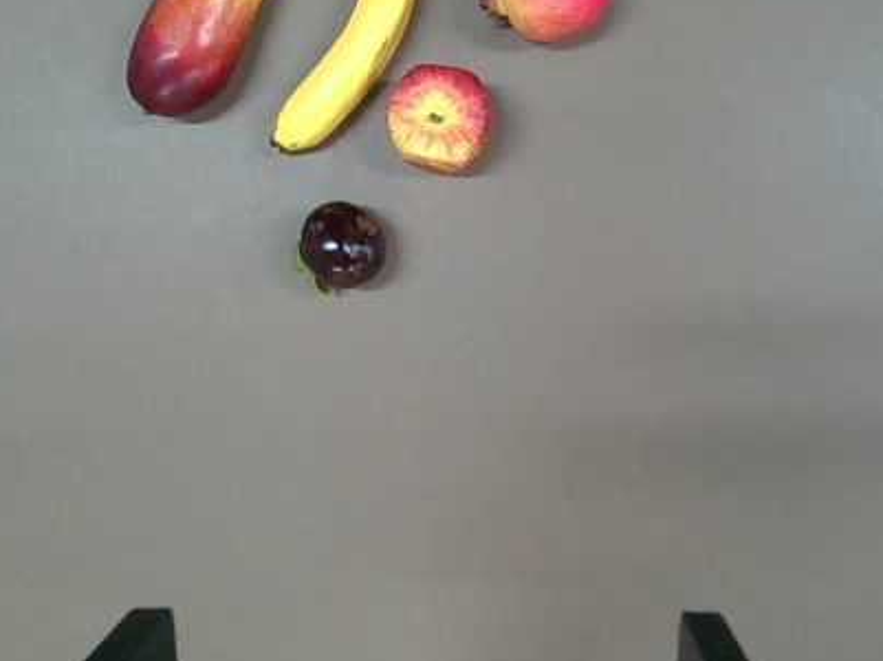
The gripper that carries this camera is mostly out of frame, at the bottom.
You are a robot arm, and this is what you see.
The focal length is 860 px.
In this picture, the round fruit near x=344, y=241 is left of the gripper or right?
left
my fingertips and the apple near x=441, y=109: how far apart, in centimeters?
44.1cm
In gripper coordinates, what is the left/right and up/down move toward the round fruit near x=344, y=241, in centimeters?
left by 8.2cm, up by 8.8cm
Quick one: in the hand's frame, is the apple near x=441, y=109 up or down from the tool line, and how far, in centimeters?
up by 17.3cm
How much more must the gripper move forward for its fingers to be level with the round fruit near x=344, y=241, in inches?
16.6in
